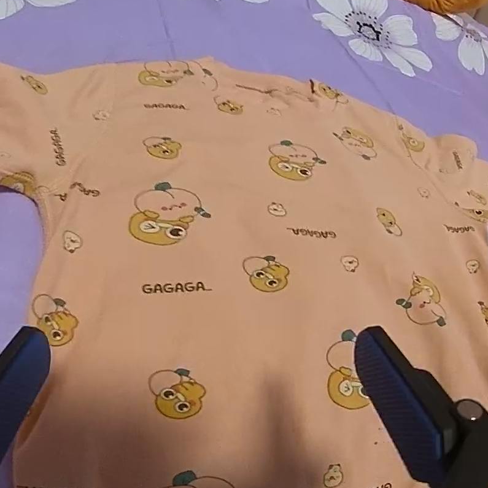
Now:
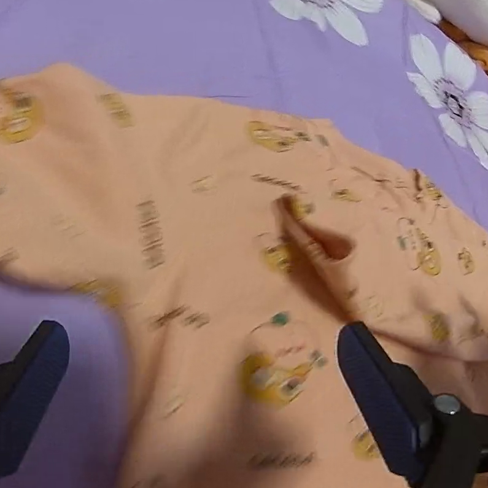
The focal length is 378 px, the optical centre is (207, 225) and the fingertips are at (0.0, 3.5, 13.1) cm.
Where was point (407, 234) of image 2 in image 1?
[299, 124]
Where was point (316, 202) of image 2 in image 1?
[201, 113]
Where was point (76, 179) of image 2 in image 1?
[6, 129]
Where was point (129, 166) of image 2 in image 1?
[42, 113]
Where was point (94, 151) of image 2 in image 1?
[17, 110]
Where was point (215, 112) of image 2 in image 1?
[109, 70]
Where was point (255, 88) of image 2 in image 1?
[150, 51]
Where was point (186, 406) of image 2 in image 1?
[81, 246]
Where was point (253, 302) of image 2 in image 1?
[138, 179]
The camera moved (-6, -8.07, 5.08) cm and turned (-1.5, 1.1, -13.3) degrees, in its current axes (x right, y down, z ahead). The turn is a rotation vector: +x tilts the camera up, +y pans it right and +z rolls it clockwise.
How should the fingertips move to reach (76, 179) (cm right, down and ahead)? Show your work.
In image 1: (6, 129)
Lens distortion: too large to triangulate
Depth: about 17.4 cm
Right of the camera: about -6.3 cm
Down from the camera: about -2.2 cm
Offset = (right, down, depth) - fingertips = (-6.3, -2.2, 17.4) - (0.0, 3.5, 13.1) = (-6.3, -5.7, 4.3) cm
Between the fingers? no
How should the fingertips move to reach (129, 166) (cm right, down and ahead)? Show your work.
In image 1: (42, 113)
Lens distortion: too large to triangulate
Depth: about 18.6 cm
Right of the camera: about -4.0 cm
Down from the camera: about -3.0 cm
Offset = (right, down, depth) - fingertips = (-4.0, -3.0, 18.6) - (0.0, 3.5, 13.1) = (-4.0, -6.5, 5.5) cm
Between the fingers? no
